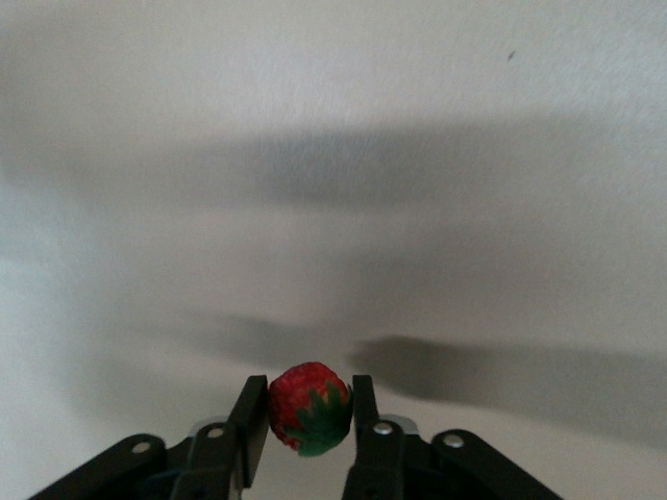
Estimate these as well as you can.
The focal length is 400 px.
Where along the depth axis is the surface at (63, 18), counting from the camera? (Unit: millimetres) Close to 203 mm.
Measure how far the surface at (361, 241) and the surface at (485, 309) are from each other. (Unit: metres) Just about 0.056 m.
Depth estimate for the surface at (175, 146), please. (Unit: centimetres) Approximately 19.7 cm.
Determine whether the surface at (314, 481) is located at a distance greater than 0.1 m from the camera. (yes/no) yes
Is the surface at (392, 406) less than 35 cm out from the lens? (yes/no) yes
